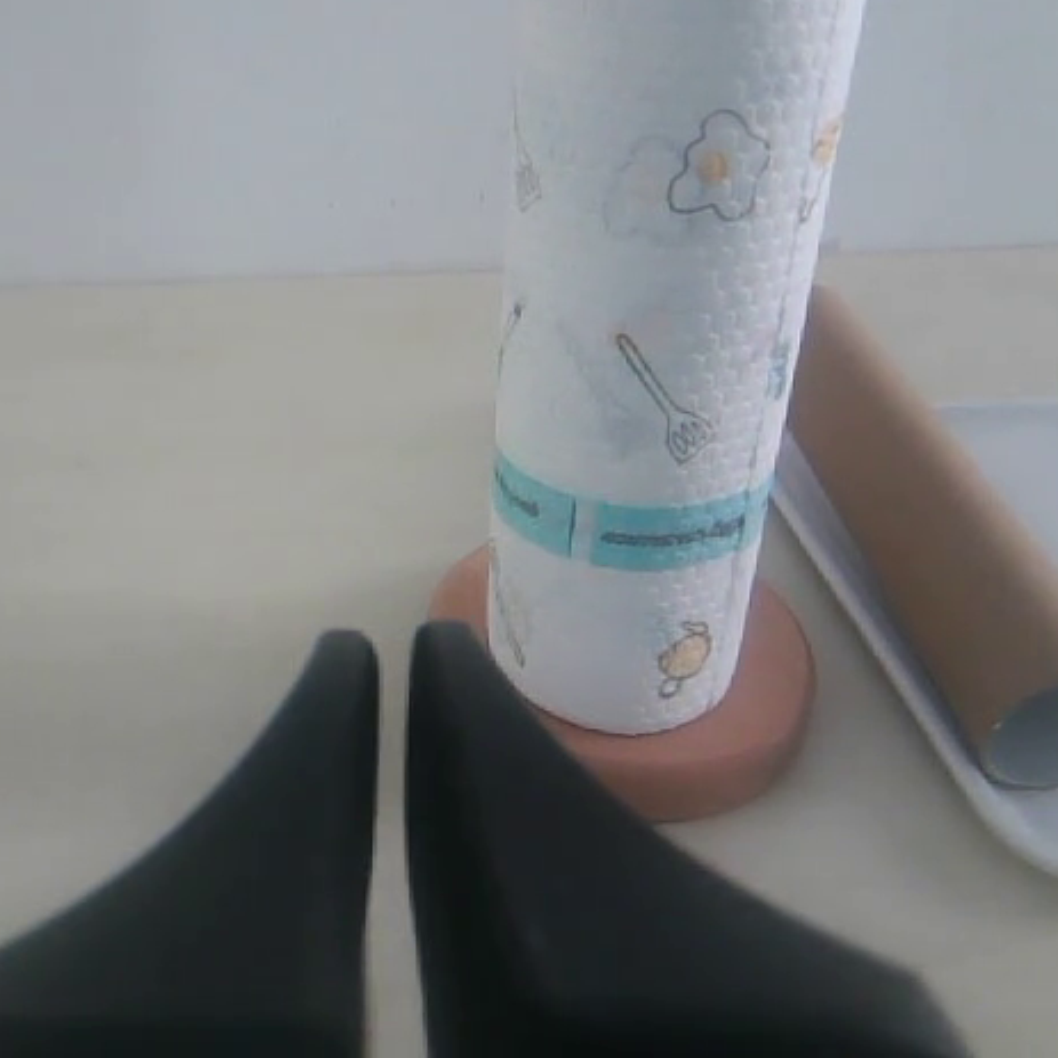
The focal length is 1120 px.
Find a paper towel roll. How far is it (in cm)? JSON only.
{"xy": [679, 85], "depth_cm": 22.3}
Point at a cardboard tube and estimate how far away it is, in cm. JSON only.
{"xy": [1024, 668], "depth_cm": 33.5}
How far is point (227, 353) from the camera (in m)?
0.599
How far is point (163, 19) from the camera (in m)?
0.587
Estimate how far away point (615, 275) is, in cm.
25.0
